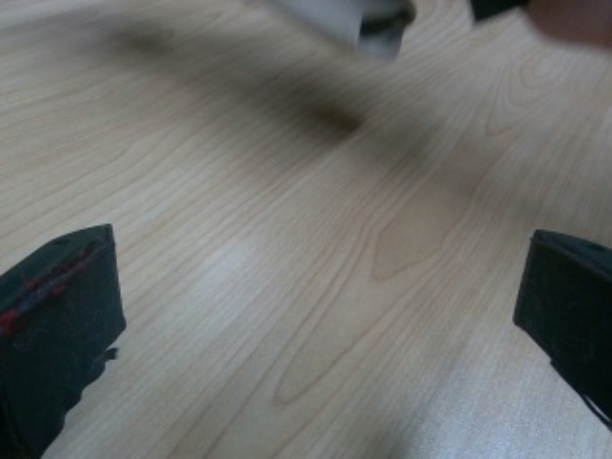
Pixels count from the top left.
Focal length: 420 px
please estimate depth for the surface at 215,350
I'd say 0.129 m.
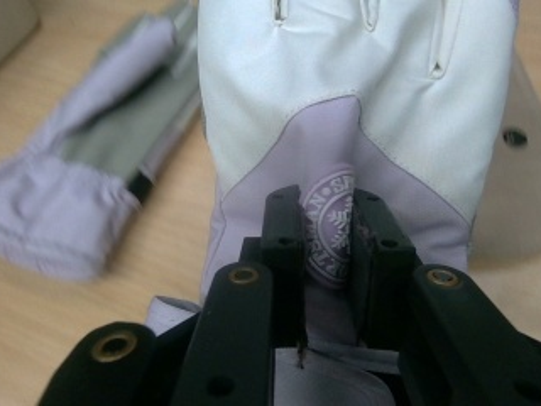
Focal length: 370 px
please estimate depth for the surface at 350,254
I'd say 0.091 m.
